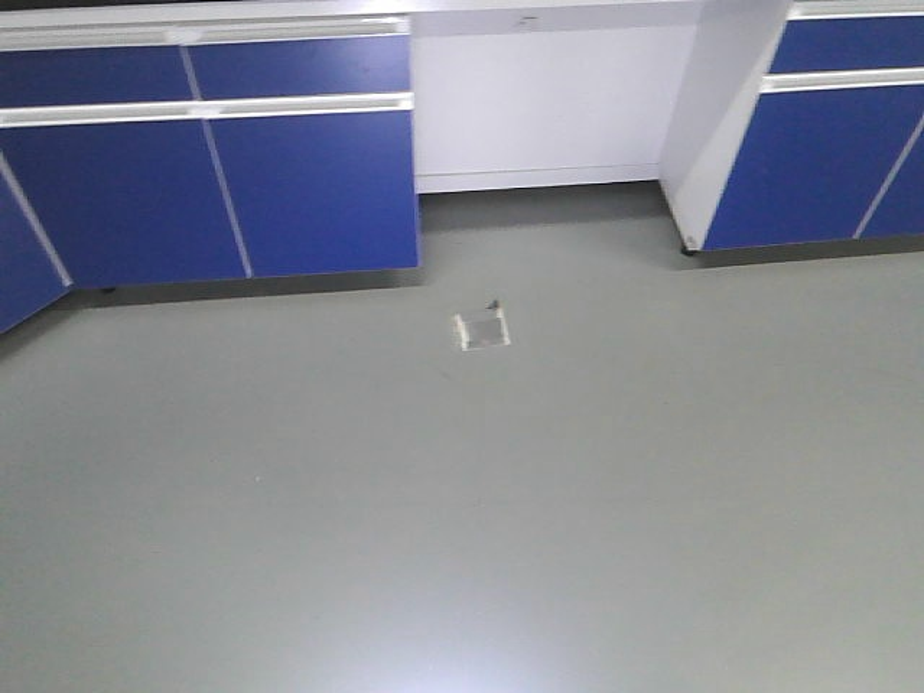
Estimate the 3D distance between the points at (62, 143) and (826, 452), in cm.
164.1
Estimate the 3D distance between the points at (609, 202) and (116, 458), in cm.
139.0
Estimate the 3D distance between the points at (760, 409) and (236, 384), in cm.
116.4
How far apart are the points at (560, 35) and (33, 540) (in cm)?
154.0
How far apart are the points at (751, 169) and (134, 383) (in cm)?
145.6
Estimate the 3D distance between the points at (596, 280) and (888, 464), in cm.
74.8
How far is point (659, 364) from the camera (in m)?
1.616
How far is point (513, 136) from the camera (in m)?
1.844
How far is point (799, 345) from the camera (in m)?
1.660
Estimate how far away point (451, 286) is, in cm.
178.2
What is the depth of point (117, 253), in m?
1.593
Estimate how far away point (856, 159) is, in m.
1.566
